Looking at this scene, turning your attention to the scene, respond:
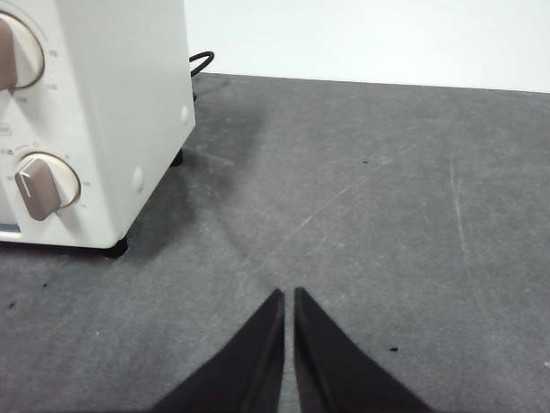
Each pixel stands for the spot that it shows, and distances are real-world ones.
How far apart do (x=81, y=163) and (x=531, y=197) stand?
0.39 m

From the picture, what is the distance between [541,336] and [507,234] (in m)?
0.11

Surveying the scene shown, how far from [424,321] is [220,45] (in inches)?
21.70

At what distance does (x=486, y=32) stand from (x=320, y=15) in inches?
9.93

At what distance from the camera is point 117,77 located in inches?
9.87

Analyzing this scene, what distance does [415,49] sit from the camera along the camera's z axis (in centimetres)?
63.3

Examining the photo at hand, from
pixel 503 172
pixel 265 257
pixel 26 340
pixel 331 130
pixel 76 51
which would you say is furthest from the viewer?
pixel 331 130

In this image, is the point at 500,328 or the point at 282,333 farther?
the point at 500,328

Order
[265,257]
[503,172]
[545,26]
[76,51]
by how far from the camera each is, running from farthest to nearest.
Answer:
1. [545,26]
2. [503,172]
3. [265,257]
4. [76,51]

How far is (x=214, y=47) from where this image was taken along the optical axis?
0.66 metres

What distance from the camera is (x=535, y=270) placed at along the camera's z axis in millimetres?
303

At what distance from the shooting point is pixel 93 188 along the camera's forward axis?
0.24 meters

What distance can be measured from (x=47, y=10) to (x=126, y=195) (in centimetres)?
11.8

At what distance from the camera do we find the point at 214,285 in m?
0.28

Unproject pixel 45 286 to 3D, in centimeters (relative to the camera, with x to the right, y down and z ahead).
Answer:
(-15.4, 5.4, 28.0)

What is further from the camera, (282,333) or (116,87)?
(116,87)

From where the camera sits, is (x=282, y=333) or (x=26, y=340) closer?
(x=282, y=333)

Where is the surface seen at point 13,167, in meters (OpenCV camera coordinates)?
(-0.152, -0.023, 0.241)

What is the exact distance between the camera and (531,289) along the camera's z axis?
28.6 centimetres

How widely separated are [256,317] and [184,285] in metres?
0.19

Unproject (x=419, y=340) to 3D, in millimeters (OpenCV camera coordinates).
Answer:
(89, 82, 249)

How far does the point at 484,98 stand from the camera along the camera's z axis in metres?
0.62

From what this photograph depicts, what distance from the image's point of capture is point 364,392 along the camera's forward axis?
70mm
